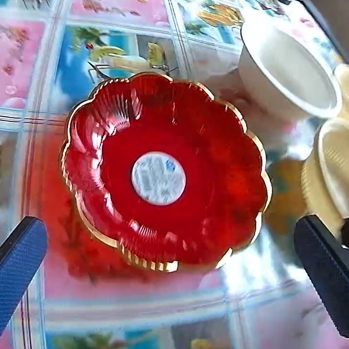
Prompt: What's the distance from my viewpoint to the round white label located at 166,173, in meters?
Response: 0.250 m.

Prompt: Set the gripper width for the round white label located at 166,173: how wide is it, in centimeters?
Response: 4.7 cm.

